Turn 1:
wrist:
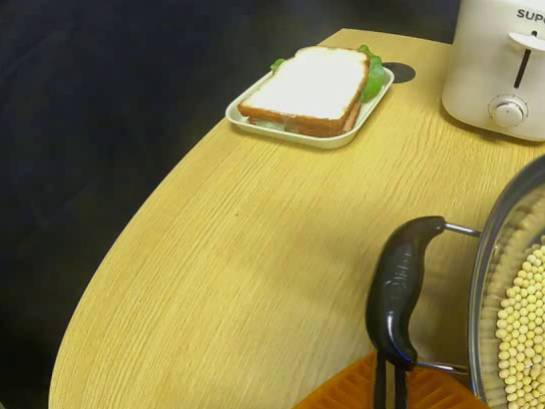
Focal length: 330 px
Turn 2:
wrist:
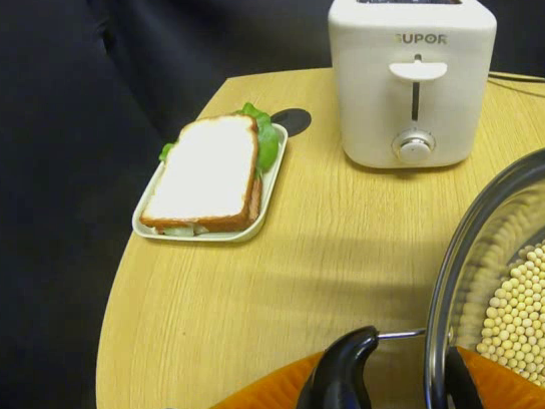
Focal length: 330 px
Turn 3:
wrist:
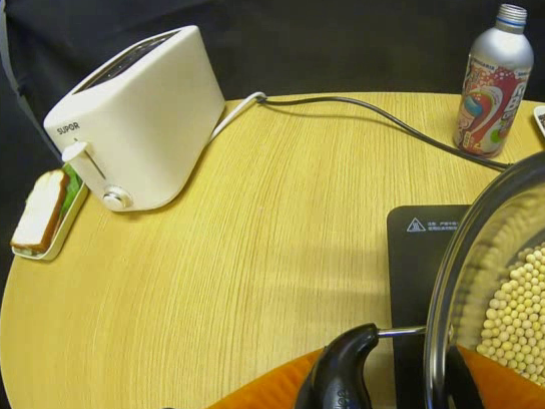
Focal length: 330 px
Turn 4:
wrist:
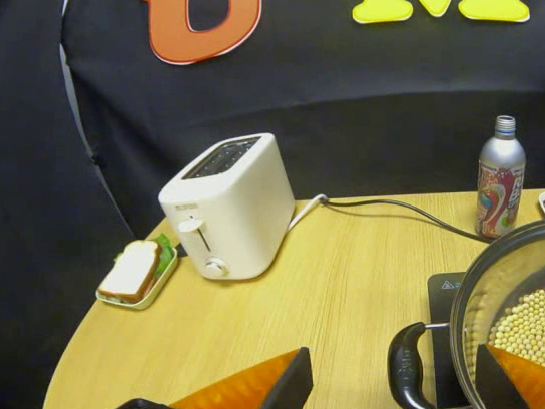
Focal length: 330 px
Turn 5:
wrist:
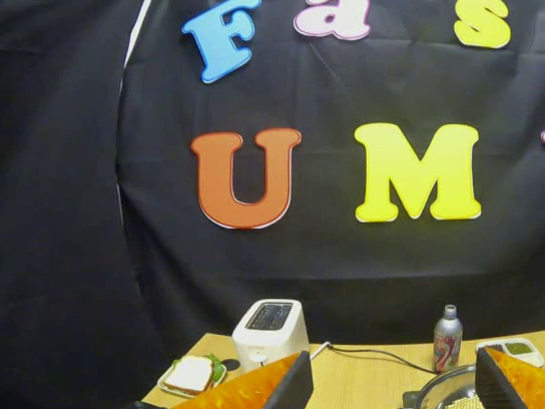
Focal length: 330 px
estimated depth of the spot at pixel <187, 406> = 9.4 cm
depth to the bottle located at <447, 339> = 49.6 cm
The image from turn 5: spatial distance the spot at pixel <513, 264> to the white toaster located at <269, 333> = 66.6 cm
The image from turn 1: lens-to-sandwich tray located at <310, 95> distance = 26.1 cm
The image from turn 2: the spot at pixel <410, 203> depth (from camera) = 23.7 cm
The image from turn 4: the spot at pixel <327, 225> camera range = 51.3 cm
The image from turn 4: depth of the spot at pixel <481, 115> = 49.4 cm
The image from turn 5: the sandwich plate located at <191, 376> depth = 59.2 cm
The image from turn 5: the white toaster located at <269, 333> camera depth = 57.4 cm
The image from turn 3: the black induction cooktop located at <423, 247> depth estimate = 17.4 cm
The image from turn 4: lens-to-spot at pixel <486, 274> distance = 19.3 cm
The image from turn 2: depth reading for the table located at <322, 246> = 23.4 cm
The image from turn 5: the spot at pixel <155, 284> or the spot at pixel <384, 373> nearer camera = The spot at pixel <384, 373>
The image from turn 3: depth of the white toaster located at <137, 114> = 27.3 cm
